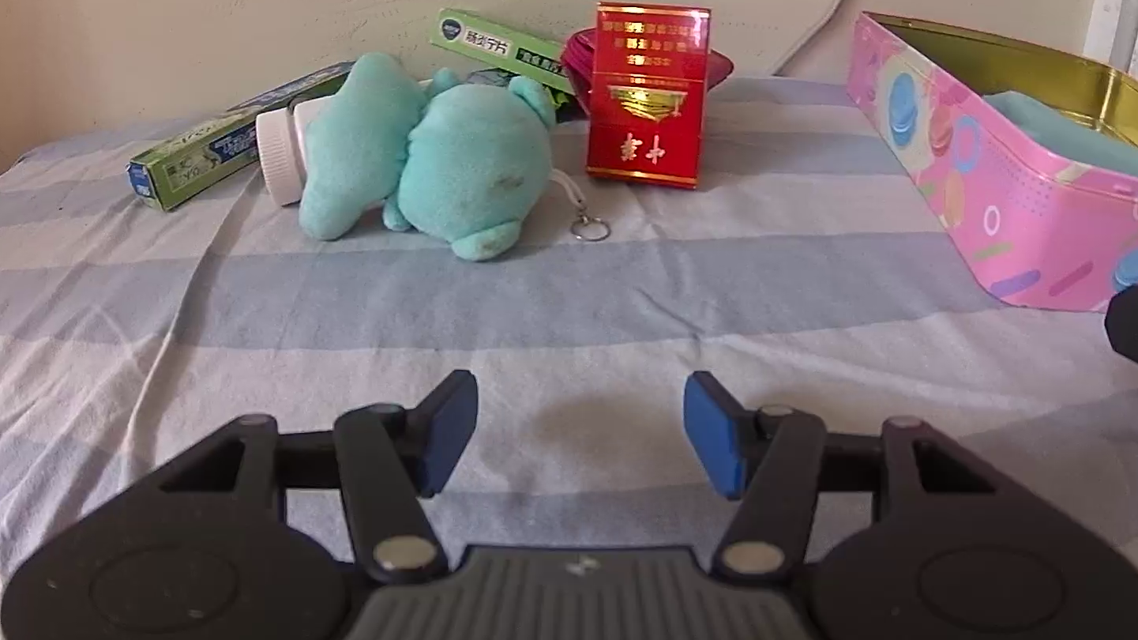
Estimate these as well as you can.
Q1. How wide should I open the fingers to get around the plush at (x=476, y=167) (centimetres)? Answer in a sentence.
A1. The real-world width of the plush at (x=476, y=167) is close to 6.1 centimetres.

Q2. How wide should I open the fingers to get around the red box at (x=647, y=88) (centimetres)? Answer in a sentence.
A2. The real-world width of the red box at (x=647, y=88) is close to 5.5 centimetres.

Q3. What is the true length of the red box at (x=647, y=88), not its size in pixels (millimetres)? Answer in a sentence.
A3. The maximum extent of the red box at (x=647, y=88) is roughly 86 millimetres.

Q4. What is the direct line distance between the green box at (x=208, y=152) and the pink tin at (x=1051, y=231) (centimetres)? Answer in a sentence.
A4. A string stretched from the green box at (x=208, y=152) to the pink tin at (x=1051, y=231) would measure 44.0 centimetres.

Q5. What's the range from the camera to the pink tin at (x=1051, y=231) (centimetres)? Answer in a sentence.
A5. The pink tin at (x=1051, y=231) has a depth from the camera of 18.4 centimetres.

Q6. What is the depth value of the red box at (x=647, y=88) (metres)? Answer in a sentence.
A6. Along the camera's viewing axis, the red box at (x=647, y=88) is 0.275 metres out.

